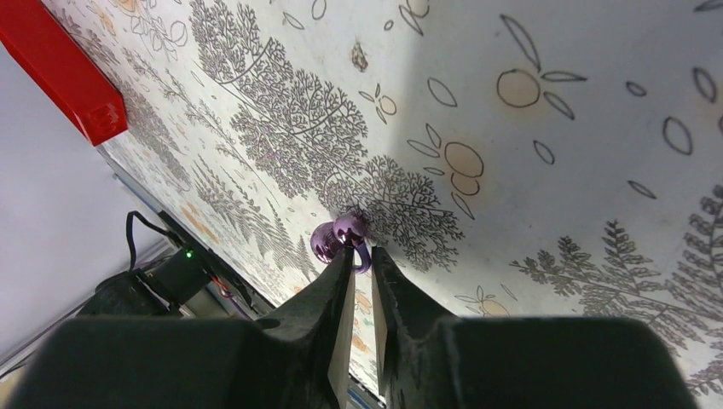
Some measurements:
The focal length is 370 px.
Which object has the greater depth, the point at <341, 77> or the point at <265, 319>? point at <341, 77>
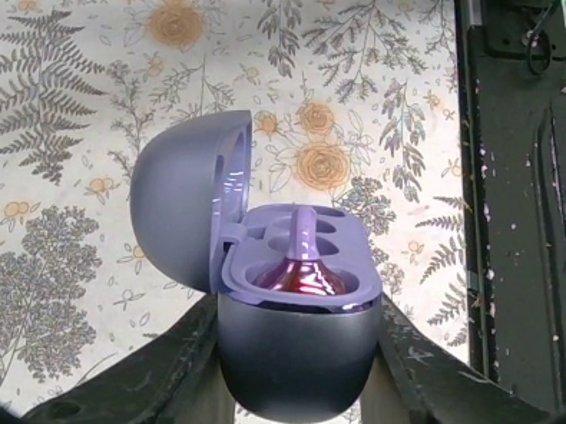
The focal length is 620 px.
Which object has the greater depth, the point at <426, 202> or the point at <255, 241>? point at <426, 202>
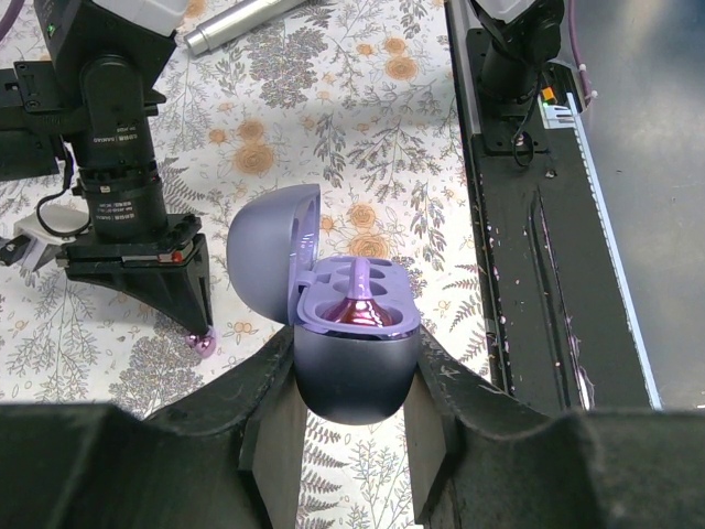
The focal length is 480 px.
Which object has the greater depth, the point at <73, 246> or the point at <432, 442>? point at <73, 246>
